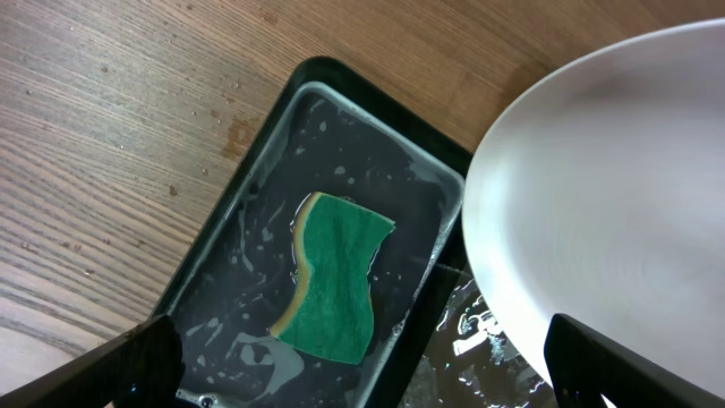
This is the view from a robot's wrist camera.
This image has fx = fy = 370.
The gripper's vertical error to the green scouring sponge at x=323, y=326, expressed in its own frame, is 13.3 centimeters down.
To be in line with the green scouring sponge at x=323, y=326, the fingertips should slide 3.0 centimeters to the left.
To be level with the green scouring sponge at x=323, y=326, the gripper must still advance 13.8 centimeters.
